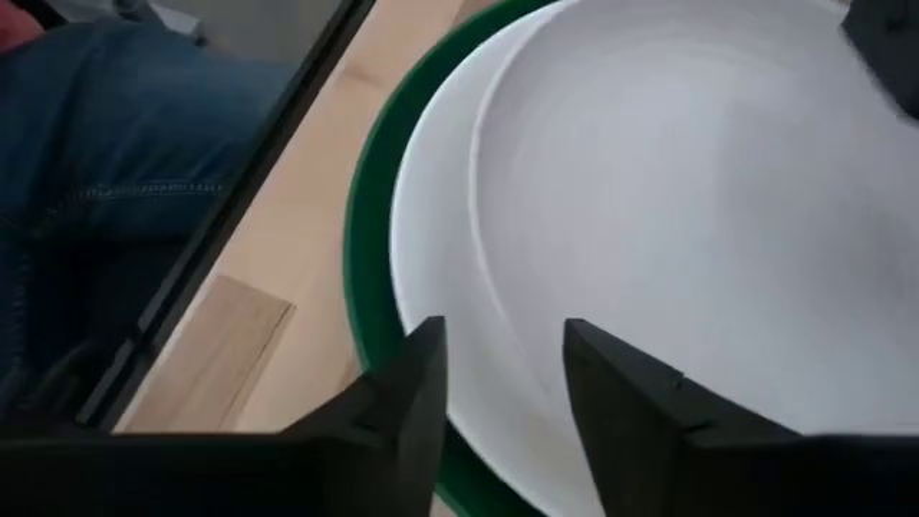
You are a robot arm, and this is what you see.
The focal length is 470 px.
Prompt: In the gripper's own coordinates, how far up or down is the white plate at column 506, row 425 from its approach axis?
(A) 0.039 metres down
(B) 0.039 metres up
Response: (A)

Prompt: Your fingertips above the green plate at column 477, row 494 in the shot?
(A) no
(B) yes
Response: (B)

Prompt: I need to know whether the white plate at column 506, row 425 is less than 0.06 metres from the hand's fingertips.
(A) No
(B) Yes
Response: (B)

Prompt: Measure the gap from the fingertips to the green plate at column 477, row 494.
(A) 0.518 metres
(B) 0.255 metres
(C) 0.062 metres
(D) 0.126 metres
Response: (C)

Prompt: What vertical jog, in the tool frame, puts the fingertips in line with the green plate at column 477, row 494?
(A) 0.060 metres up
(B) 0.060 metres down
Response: (B)

